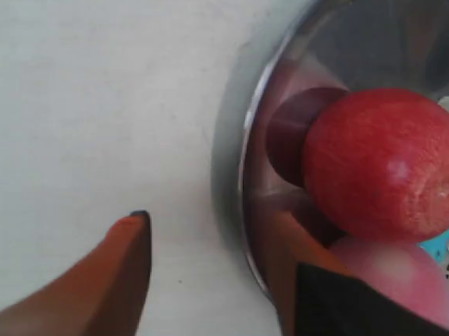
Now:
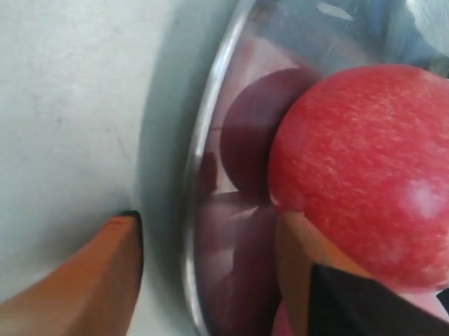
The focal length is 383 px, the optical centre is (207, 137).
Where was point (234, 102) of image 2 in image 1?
[275, 112]
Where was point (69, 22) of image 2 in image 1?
[181, 67]
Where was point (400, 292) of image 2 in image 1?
[380, 239]
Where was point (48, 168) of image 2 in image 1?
[166, 142]
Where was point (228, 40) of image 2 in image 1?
[270, 74]
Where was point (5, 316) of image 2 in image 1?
on the gripper
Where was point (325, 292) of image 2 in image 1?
on the gripper
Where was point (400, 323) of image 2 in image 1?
on the gripper
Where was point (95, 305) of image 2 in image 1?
on the gripper
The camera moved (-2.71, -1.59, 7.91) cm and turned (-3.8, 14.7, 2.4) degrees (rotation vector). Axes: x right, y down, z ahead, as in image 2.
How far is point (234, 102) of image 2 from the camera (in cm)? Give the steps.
Match in image 1: (275, 112)
Lens distortion: small
With the camera's turn undone = (275, 112) rotated by (3.8, -14.7, -2.4) degrees = (174, 86)
Parallax in x = 174 - 234 = -60 px
Pixels from centre = 174 - 207 = -33 px
Depth = (focal length · move right - pixels from centre · move ahead) / parallax = (383 · (-2.71) - (-33) · 7.91) / (-60) = (-1037.93 - (-261.03)) / (-60) = -776.9 / (-60) = 12.9 cm
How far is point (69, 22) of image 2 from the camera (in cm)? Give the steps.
Match in image 1: (181, 67)
Lens distortion: small
With the camera's turn undone = (181, 67) rotated by (3.8, -14.7, -2.4) degrees = (73, 39)
Parallax in y = 39 - 22 = 17 px
Pixels from centre = 39 - 137 = -98 px
Depth = (focal length · move down - pixels from centre · move ahead) / parallax = (383 · (-1.59) - (-98) · 7.91) / 17 = (-608.97 - (-775.18)) / 17 = 166.21 / 17 = 9.8 cm
